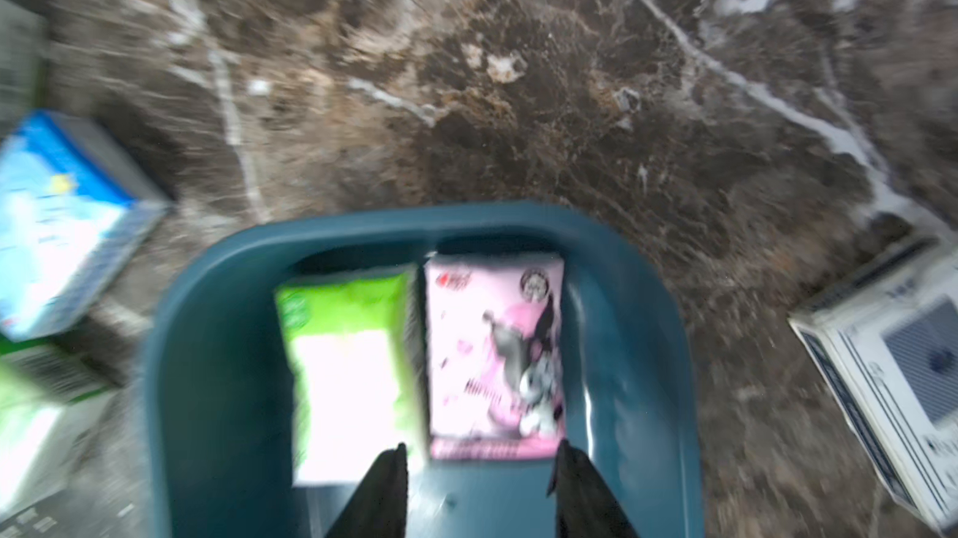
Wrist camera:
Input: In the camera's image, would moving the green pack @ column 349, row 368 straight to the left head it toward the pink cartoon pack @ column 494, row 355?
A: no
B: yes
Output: A
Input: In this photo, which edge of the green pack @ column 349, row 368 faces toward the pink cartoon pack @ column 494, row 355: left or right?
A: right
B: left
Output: A
